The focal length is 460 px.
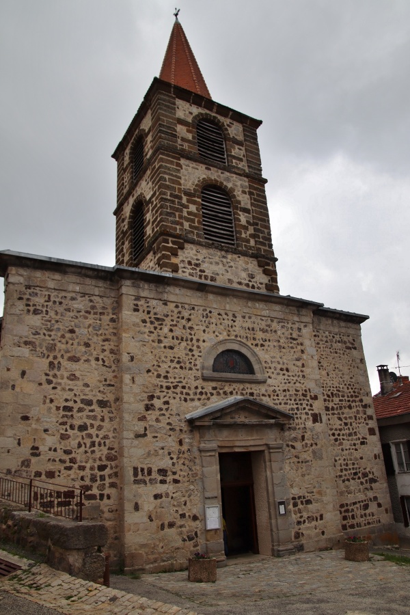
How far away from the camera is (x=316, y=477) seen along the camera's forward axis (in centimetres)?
1153

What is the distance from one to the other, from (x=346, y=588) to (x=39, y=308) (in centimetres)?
751

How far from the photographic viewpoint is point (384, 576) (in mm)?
8273

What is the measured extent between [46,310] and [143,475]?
12.8ft

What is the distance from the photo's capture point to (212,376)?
10.8 m

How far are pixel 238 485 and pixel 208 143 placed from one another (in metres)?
10.1

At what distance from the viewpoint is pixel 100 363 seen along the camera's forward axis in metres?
9.79

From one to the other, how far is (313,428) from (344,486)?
185 centimetres

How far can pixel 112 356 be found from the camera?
9977mm

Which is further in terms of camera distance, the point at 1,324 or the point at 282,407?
the point at 282,407

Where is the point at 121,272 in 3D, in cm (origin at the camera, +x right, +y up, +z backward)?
(-188, 78, -1034)

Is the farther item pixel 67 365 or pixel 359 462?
pixel 359 462

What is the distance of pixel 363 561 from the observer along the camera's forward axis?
972cm

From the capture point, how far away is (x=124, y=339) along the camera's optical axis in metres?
9.98

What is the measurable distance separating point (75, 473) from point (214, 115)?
11.7m

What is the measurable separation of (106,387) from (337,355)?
7329mm

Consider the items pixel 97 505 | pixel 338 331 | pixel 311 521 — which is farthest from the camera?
pixel 338 331

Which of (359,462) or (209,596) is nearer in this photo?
(209,596)

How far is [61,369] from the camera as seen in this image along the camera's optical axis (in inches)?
368

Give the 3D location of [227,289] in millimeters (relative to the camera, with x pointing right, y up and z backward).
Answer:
(585, 463, -11766)

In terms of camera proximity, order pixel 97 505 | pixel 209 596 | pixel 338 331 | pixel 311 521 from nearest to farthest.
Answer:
pixel 209 596
pixel 97 505
pixel 311 521
pixel 338 331

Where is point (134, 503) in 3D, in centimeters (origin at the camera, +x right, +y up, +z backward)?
(-137, -380, -890)

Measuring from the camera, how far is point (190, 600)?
21.2 feet
